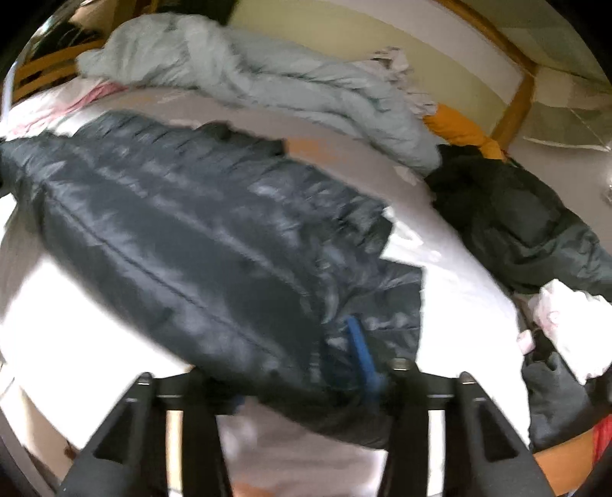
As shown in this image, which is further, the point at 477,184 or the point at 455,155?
the point at 455,155

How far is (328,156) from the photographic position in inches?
20.34

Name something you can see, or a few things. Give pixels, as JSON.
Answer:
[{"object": "dark green jacket", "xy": [528, 229]}]

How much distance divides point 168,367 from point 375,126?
77.9cm

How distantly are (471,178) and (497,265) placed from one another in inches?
7.77

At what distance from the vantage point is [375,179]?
20.10 inches

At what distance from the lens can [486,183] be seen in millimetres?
346

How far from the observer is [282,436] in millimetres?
138

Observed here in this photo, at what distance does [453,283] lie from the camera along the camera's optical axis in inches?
12.78

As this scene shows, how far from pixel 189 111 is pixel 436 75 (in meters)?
1.054

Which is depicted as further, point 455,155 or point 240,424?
point 455,155

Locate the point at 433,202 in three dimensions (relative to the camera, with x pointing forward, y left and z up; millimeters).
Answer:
(547, -340, 146)

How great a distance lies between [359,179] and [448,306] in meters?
0.322

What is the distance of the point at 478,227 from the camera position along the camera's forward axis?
1.299 ft

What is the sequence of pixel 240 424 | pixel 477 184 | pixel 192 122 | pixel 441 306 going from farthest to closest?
pixel 192 122
pixel 477 184
pixel 441 306
pixel 240 424

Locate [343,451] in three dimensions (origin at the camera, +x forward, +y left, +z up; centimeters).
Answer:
(13.9, -3.1, -15.5)

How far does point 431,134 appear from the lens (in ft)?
2.440

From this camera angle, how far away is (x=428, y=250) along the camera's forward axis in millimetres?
365
